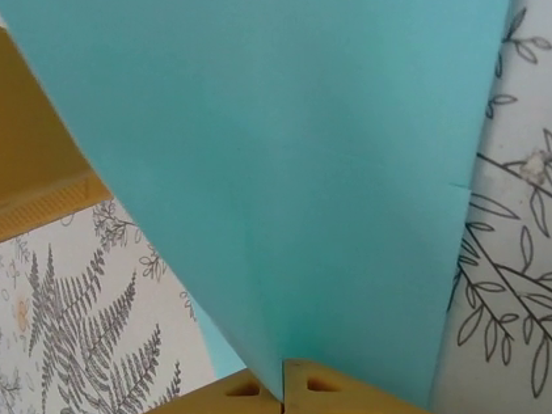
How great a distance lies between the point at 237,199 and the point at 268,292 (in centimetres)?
1.7

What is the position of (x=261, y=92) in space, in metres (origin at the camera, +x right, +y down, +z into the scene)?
(-0.002, -0.019, 0.084)

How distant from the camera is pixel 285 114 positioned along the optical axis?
0.084m

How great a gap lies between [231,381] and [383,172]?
0.041 meters

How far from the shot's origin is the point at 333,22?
0.262 ft

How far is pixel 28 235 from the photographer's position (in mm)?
220

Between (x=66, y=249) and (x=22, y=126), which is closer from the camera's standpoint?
(x=22, y=126)

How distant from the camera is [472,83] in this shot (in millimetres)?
74

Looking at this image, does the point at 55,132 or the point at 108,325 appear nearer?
the point at 55,132

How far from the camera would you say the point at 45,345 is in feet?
0.698

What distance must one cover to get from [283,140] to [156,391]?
96mm

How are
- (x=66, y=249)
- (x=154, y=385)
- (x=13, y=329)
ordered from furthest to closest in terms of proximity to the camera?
(x=13, y=329) → (x=66, y=249) → (x=154, y=385)

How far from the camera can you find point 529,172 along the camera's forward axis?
0.230 ft

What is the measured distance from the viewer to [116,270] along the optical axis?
16.2cm

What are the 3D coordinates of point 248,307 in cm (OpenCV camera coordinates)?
(-0.5, 1.7, 9.0)

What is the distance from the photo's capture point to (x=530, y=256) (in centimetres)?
7.1

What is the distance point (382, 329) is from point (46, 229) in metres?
0.159

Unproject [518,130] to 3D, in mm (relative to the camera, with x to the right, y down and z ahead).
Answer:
(33, -11, 71)

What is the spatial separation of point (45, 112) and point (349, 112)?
0.045 metres

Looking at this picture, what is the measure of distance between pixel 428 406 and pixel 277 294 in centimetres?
3.1

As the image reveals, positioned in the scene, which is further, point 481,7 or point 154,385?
point 154,385

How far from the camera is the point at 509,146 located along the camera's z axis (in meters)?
0.072

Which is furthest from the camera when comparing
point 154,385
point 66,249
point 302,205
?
point 66,249
